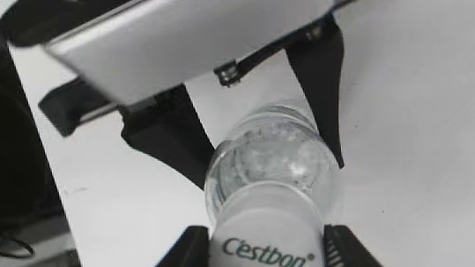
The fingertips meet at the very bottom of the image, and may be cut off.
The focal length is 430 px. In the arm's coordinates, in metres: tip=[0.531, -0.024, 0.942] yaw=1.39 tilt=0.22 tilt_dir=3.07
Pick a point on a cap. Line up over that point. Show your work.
Cap: at (268, 264)
Going straight down, the gripper lands at: (267, 258)
Error right in the image ≈ -0.001 m
Error up in the image ≈ 0.004 m
Image right, in the arm's axes = (cos(yaw), sin(yaw)) = (cos(1.39), sin(1.39)) = (0.180, 0.984)
Image up, in the arm's axes = (-sin(yaw), cos(yaw)) = (-0.984, 0.180)
Move = error right × image right + error up × image up = -0.001 × (0.180, 0.984) + 0.004 × (-0.984, 0.180) = (-0.004, 0.000) m
Target = tip + move = (0.531, -0.024) + (-0.004, 0.000) = (0.527, -0.024) m
Length of the move = √((-0.004)² + 0.000²) = 0.004 m
Lined up before moving (within 0.02 m)? 0.004 < 0.02, so yes
